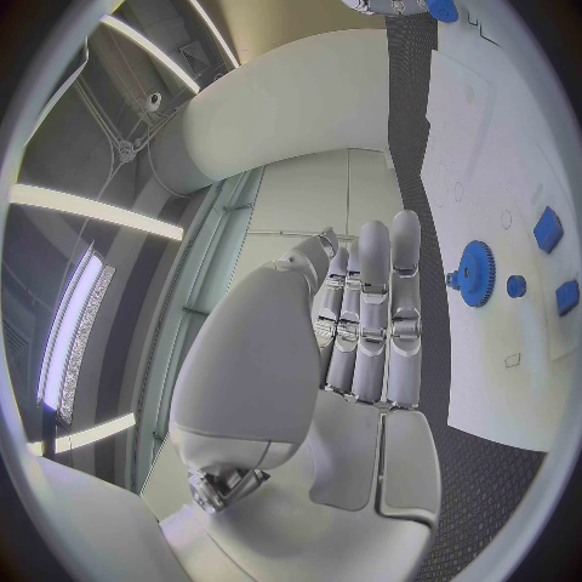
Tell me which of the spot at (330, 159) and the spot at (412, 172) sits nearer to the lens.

The spot at (412, 172) is closer to the camera.

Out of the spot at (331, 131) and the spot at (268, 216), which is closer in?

Closer: the spot at (331, 131)

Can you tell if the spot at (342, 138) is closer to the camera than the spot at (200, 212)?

Yep.

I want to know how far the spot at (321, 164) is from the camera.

155 centimetres, roughly.

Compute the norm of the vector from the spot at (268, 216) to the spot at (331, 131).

~88 centimetres

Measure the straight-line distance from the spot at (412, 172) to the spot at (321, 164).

Approximately 153 centimetres.

